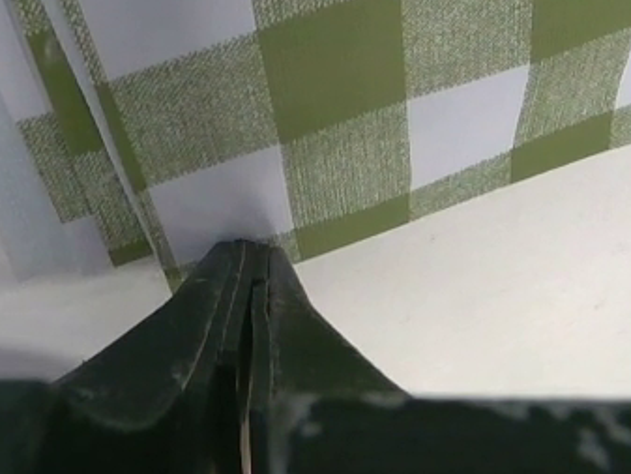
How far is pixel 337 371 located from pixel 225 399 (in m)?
0.015

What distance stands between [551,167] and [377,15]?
6.6cm

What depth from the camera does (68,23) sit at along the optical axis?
0.332ft

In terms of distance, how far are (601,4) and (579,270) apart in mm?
94

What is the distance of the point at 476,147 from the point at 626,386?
18.2 centimetres

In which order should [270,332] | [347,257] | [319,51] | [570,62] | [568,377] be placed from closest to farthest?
1. [270,332]
2. [319,51]
3. [570,62]
4. [347,257]
5. [568,377]

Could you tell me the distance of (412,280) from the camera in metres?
0.183

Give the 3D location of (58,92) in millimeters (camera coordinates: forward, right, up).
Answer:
(109, -40, 22)

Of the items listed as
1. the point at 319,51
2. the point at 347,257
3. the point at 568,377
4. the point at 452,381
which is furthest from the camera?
the point at 568,377

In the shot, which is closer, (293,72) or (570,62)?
(293,72)

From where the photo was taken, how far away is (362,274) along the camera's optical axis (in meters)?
0.174

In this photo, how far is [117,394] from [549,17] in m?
0.103

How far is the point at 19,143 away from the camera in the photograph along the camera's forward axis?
0.114 metres

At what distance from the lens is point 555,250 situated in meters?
0.198

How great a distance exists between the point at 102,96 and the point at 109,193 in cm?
2.2

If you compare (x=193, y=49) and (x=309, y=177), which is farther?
(x=309, y=177)

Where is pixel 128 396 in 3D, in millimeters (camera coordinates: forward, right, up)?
(73, -19, -16)

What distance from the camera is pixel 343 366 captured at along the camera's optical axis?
0.085 metres

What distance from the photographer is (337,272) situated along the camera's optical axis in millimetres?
169

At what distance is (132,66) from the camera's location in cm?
11.0

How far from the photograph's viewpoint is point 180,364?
8.4cm

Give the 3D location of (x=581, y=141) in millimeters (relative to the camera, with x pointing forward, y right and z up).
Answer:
(164, 59, 21)

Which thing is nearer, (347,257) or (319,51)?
(319,51)
